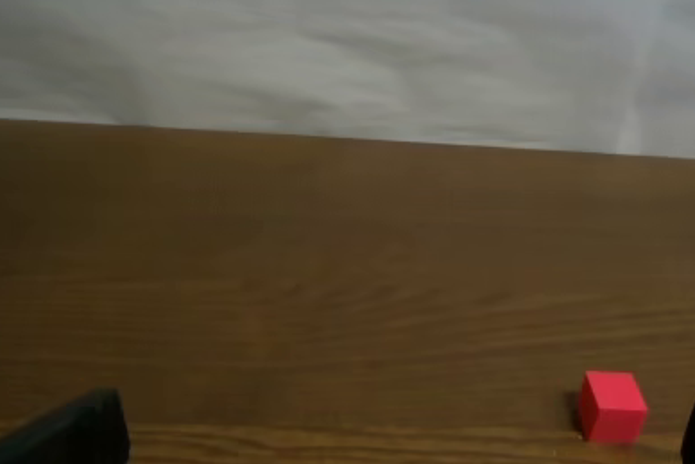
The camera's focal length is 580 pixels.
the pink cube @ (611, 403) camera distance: 30 cm
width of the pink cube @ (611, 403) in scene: 3 cm
